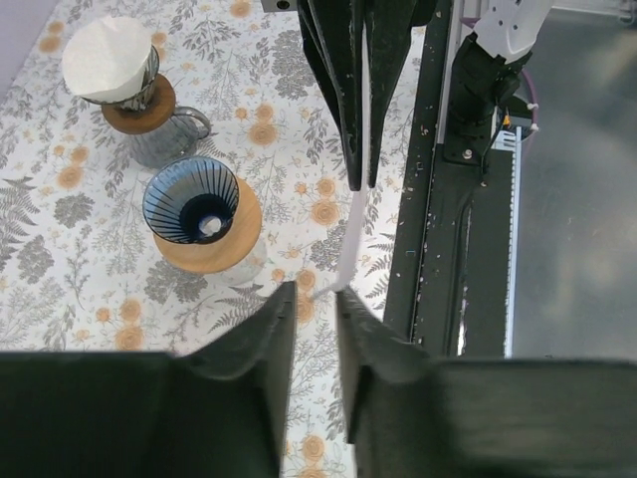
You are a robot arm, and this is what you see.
> What's the camera's distance to the spot at pixel (409, 334)? Report lengths in mm.
524
> Is it the case that the spot at pixel (283, 52) is closer to the camera than the spot at pixel (573, 193)? Reply YES or NO.
NO
> Which one is more in the foreground, the spot at pixel (611, 120) or the spot at pixel (169, 87)?
spot at pixel (169, 87)
> 900 millimeters: is the spot at pixel (171, 278) farther than that from the camera? Reply YES or NO.
NO
> Give me the direct distance from the spot at pixel (169, 87) to the spot at pixel (573, 193). Report lengths in mm.
608
> Please tell me the depth of the spot at pixel (476, 301) as seen from the camera. Report lengths in mm.
530
> Distance of the spot at pixel (476, 301) relative to the spot at pixel (171, 278)? Report lengths in mm.
429
